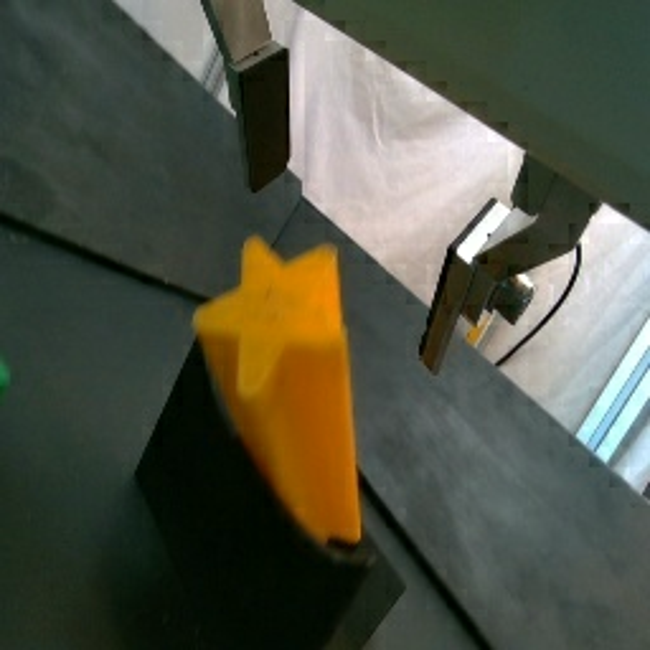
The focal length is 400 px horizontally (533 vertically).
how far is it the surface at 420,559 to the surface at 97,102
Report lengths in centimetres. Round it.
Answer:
43 cm
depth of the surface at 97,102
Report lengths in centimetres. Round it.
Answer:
37 cm
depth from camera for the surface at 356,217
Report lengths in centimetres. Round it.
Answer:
72 cm
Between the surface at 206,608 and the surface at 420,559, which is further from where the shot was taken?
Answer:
the surface at 420,559
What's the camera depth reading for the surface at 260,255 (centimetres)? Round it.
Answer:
15 cm
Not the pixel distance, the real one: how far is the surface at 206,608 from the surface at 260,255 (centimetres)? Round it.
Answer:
12 cm
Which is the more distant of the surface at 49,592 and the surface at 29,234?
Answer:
the surface at 29,234
